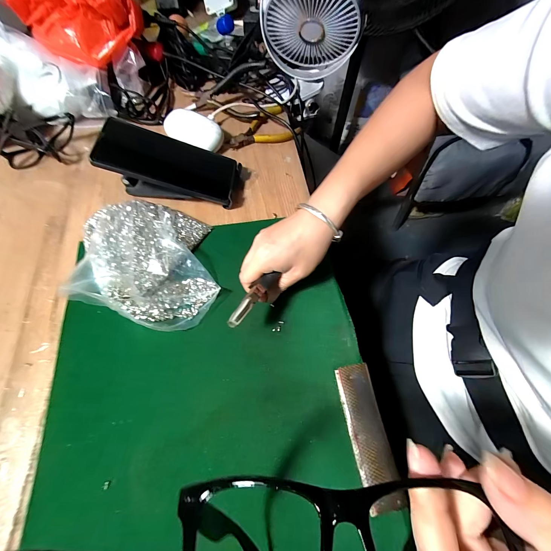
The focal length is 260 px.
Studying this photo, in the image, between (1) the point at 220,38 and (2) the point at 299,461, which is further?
(1) the point at 220,38

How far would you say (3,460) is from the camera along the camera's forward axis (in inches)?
9.42

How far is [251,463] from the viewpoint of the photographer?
238 mm

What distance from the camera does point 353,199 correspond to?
25.1 centimetres

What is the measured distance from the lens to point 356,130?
1.292 metres

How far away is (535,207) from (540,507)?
0.594 feet

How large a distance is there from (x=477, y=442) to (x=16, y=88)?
75.7cm

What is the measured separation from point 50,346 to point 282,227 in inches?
10.98

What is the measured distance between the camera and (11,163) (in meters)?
0.394

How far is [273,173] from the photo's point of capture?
39.4cm

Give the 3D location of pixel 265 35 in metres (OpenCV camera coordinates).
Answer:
(-0.016, -0.395, 0.433)

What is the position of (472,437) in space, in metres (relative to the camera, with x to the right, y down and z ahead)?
(0.204, 0.168, 0.272)

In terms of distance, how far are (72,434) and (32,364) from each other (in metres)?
0.088

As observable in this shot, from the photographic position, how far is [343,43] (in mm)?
428

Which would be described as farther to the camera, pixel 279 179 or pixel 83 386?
pixel 279 179

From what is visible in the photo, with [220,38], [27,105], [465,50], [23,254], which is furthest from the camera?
[220,38]

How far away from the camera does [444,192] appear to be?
1.046 metres

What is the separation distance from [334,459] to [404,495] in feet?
0.210

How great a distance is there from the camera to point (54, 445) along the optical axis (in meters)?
0.243

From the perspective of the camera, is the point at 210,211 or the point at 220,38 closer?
the point at 210,211

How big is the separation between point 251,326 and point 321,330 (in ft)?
0.256

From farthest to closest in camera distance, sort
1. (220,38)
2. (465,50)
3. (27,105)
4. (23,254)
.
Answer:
(220,38), (27,105), (23,254), (465,50)

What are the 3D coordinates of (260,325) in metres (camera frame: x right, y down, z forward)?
(-0.017, 0.056, 0.292)
